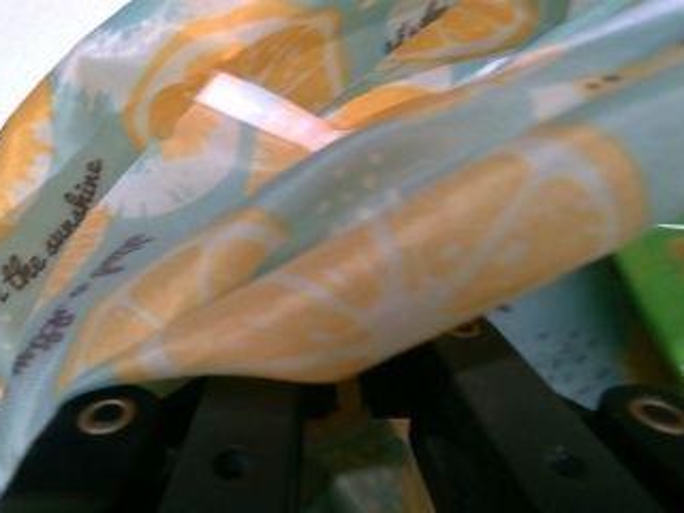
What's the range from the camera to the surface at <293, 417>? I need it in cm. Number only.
6.0
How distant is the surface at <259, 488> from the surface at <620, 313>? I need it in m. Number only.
0.078
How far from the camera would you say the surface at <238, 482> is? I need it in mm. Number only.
49
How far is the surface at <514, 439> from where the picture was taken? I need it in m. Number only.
0.055
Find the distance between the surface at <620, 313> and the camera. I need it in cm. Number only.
9.3
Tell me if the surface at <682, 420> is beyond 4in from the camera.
No.
